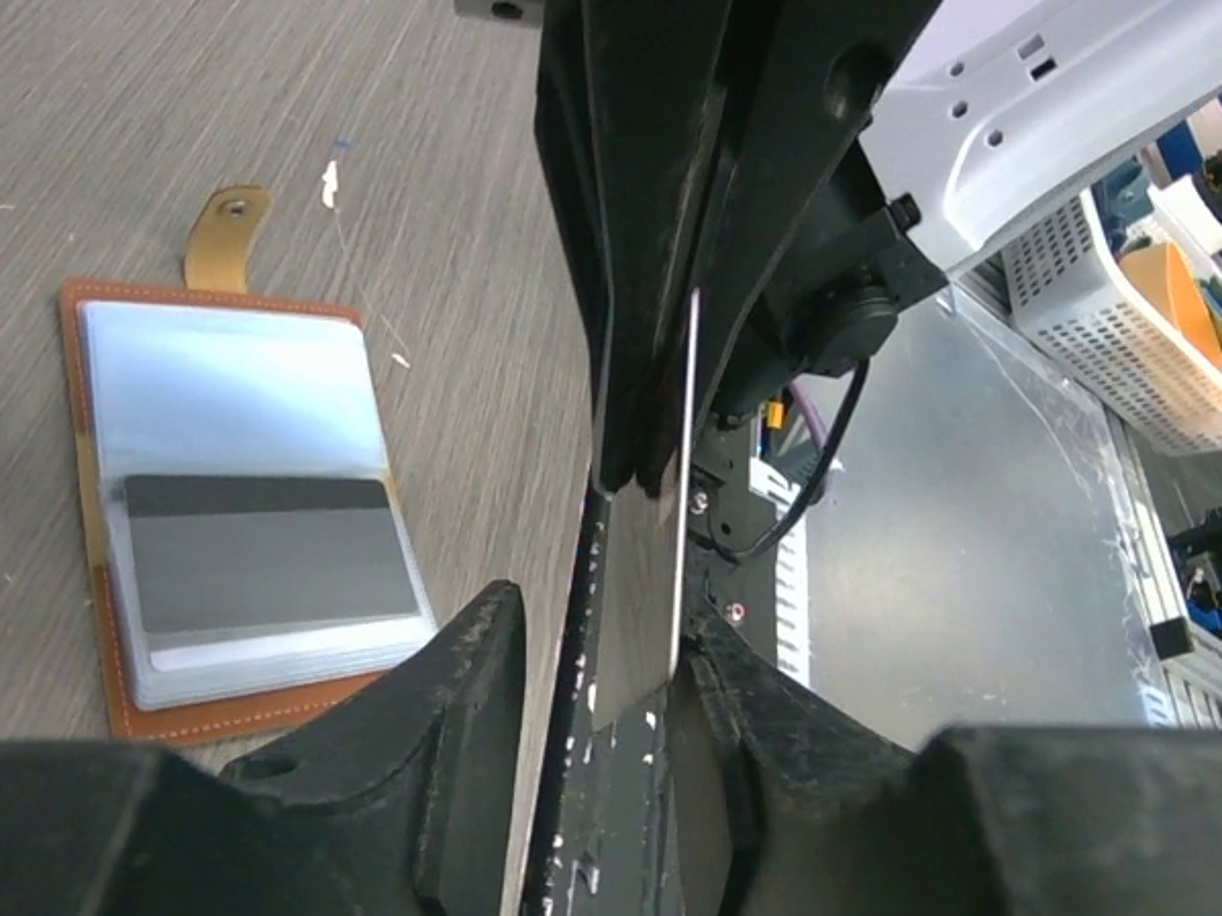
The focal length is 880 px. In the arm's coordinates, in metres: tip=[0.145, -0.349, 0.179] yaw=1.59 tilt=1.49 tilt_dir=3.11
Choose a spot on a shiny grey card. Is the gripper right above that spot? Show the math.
Shiny grey card: pixel (260, 555)
Where the gripper would land: (291, 816)
Gap right in the image ≈ -0.030 m
Gap up in the image ≈ 0.072 m
Image right, in the arm's axes = (cos(yaw), sin(yaw)) = (cos(1.59), sin(1.59)) = (-0.019, 1.000)
Image up, in the arm's axes = (-sin(yaw), cos(yaw)) = (-1.000, -0.019)
Move = gap right × image right + gap up × image up = -0.030 × (-0.019, 1.000) + 0.072 × (-1.000, -0.019) = (-0.071, -0.031) m
Goal = tip + move = (0.145, -0.349) + (-0.071, -0.031) = (0.074, -0.380) m
Distance to move = √((-0.071)² + (-0.031)²) = 0.077 m
Lined up (within 0.02 m)? 0.077 ≥ 0.02, so no
